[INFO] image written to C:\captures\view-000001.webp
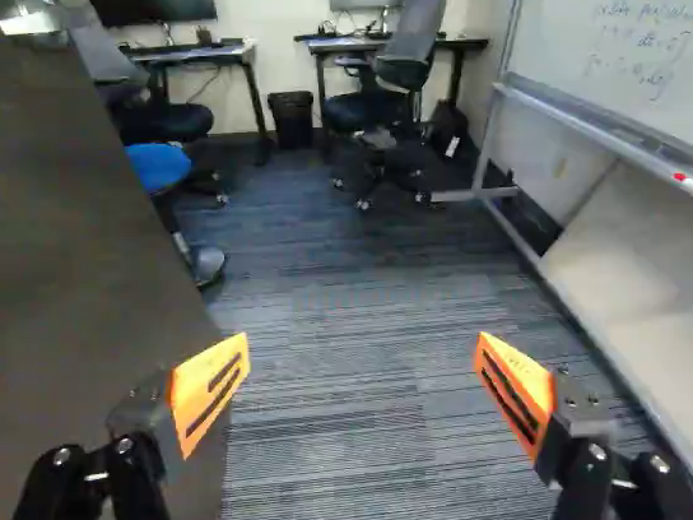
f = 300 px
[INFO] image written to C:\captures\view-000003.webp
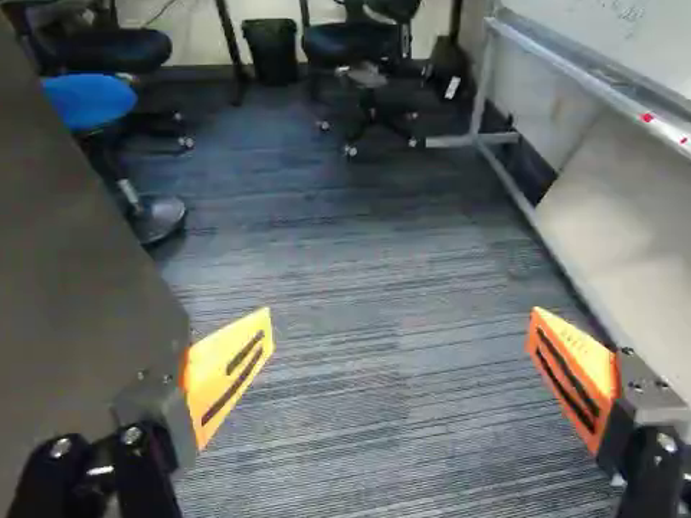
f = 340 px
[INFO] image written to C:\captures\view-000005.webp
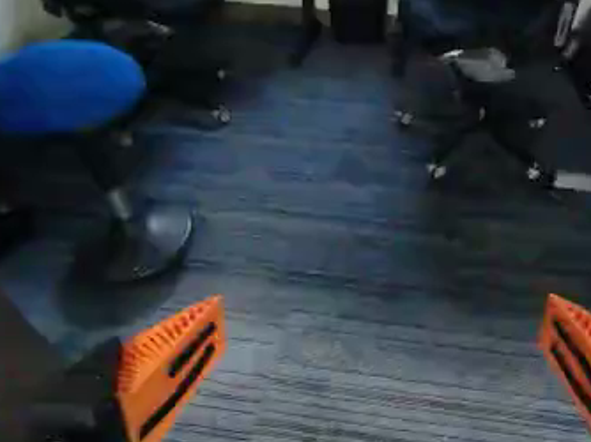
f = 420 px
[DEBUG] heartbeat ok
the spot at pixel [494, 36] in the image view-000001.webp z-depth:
6.6 ft
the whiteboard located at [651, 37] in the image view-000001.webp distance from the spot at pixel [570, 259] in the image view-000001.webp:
2.5 ft
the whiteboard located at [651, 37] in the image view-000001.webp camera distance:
2.4 ft
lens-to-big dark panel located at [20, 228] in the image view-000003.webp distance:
1.8 ft
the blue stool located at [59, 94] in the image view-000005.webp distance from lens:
3.0 ft
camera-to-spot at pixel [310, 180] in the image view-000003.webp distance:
5.7 ft
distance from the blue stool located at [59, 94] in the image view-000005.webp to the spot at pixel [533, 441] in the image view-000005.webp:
4.0 ft
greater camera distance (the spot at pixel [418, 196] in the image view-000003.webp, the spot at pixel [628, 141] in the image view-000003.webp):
the spot at pixel [418, 196] in the image view-000003.webp
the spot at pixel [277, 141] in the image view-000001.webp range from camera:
9.4 ft
